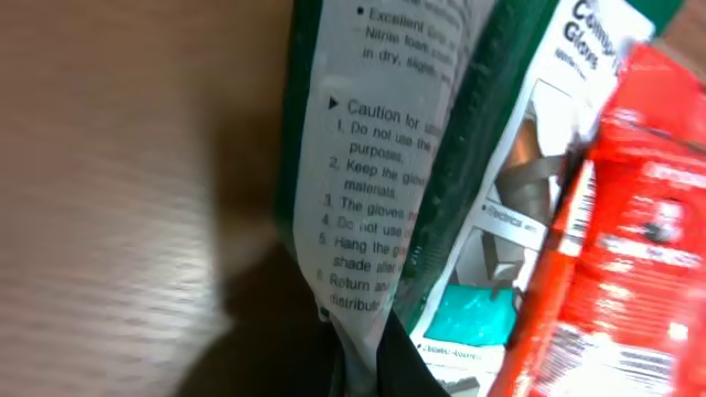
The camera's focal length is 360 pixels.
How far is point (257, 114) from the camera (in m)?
0.120
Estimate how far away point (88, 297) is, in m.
0.117
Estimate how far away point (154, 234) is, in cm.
11.9
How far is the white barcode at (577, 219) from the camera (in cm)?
12.0
